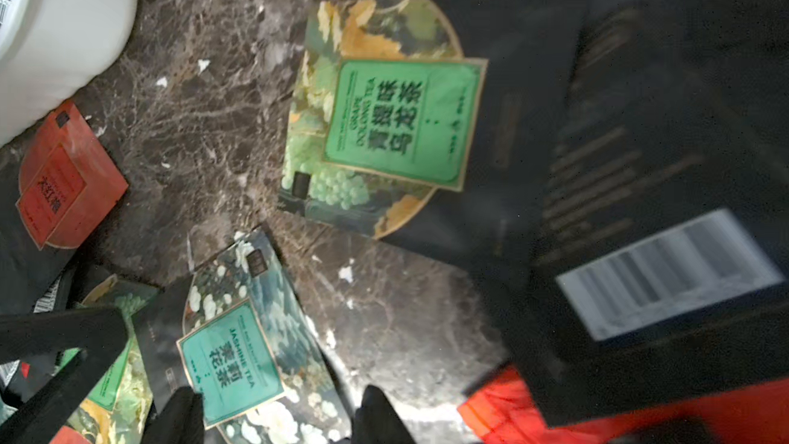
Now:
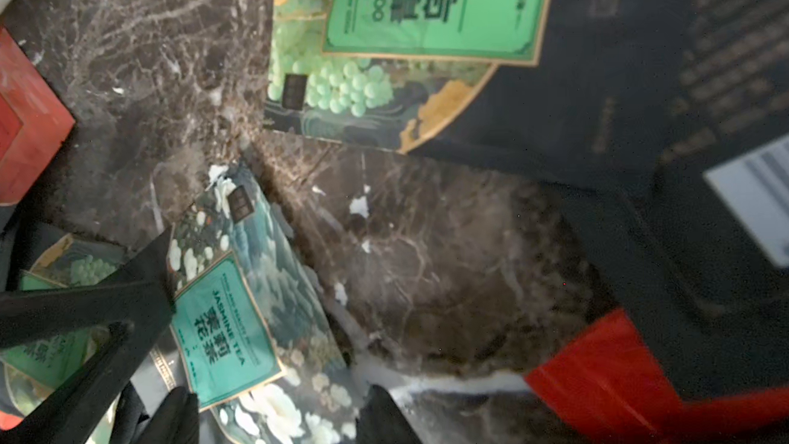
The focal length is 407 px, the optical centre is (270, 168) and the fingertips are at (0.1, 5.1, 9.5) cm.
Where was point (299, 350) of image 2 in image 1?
[299, 375]
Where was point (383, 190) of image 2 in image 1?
[363, 263]
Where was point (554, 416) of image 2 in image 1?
[478, 439]
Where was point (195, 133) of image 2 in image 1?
[225, 205]
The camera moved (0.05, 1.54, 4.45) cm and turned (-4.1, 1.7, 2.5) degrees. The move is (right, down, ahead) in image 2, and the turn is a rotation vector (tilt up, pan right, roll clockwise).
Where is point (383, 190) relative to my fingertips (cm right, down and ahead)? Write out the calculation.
Match in image 1: (363, 263)
Lens distortion: small, but non-square pixels can throw off triangulation
Depth by eye ≈ 11.1 cm
Right of the camera = (x − centre x) × depth / focal length = (383 − 270) × 11.1 / 407 = 3.1 cm
Down from the camera = (y − centre y) × depth / focal length = (190 − 168) × 11.1 / 407 = 0.6 cm
From the fingertips = (right, down, depth) − fingertips = (3.1, 0.6, 11.1) − (0.1, 5.1, 9.5) = (3.0, -4.5, 1.6) cm
Would closing now pinch that exact spot? no
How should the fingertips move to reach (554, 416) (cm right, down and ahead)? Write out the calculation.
Match in image 1: (478, 439)
Lens distortion: small
With the camera's turn undone = (478, 439) rotated by (4.1, -1.7, -2.5) degrees = (465, 387)
Disparity in x = 465 − 554 = -89 px
Pixels from centre = 465 − 270 = 195 px
Depth = (focal length × move right − pixels from centre × move ahead) / disparity = (407 × 0.05 − 195 × 4.45) / (-89) = (20.35 − 867.75) / (-89) = -847.4 / (-89) = 9.5 cm
Right of the camera ≈ 6.7 cm
Down from the camera ≈ 5.4 cm
From the fingertips = (right, down, depth) − fingertips = (6.7, 5.4, 9.5) − (0.1, 5.1, 9.5) = (6.6, 0.3, 0.0) cm
Would closing now pinch that exact spot? no
